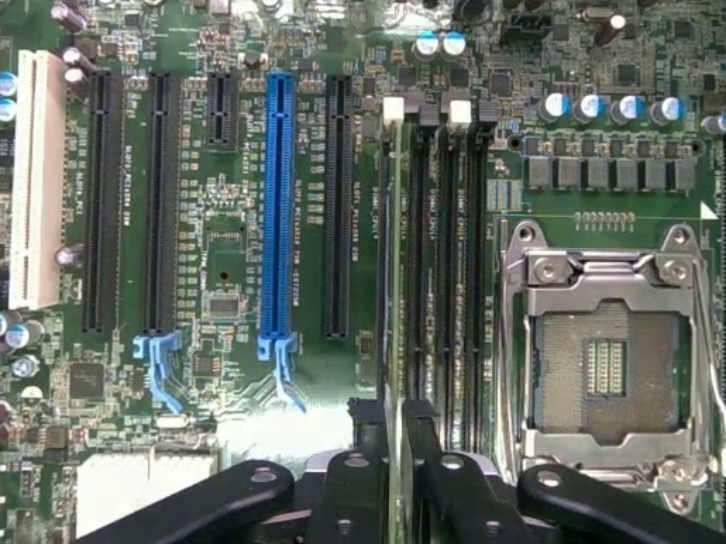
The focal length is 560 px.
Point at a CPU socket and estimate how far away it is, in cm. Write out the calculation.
Position in the image: (609, 396)
Edges: (495, 363), (717, 371)
Span in the image = sqrt((717 - 495)**2 + (371 - 363)**2) = 222 px
Actual span ~ 7.8 cm
Distance = focal length * actual span / span in the image = 560 * 7.8 / 222 = 19.7 cm
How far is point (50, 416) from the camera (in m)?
0.19
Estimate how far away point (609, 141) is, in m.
0.20
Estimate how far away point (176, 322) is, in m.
0.20
